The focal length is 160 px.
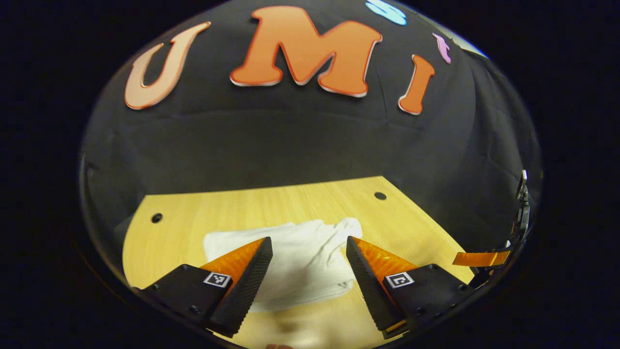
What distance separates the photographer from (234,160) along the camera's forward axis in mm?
401

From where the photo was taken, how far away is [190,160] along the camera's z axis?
346 mm

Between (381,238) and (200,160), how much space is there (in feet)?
1.793

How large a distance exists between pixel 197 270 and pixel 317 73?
0.397m

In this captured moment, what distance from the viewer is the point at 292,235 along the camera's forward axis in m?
0.331

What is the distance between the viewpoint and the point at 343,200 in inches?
18.83

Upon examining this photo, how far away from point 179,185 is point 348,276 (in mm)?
571

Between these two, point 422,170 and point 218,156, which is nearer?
point 218,156

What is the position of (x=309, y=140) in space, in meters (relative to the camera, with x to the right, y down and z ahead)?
(0.000, -0.115, 0.413)

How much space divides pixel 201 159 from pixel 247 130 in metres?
0.171

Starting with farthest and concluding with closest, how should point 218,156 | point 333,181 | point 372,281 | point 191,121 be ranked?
point 333,181, point 218,156, point 191,121, point 372,281

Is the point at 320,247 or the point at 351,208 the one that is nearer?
the point at 320,247

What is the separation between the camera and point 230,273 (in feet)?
0.252

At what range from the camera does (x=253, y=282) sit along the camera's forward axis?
0.275 ft

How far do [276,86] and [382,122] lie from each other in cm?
32.9

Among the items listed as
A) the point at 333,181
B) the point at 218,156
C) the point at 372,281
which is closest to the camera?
the point at 372,281

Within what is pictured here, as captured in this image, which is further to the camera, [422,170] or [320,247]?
[422,170]

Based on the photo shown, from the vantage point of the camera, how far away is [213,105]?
0.870 ft

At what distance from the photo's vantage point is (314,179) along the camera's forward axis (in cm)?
53.9

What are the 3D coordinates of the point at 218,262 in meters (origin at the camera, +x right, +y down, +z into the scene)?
(-0.070, 0.074, 0.086)

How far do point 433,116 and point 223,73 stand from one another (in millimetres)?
700

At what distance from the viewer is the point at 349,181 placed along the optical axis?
58.5 cm

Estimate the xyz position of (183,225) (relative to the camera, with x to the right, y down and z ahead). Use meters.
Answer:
(-0.356, 0.152, 0.308)
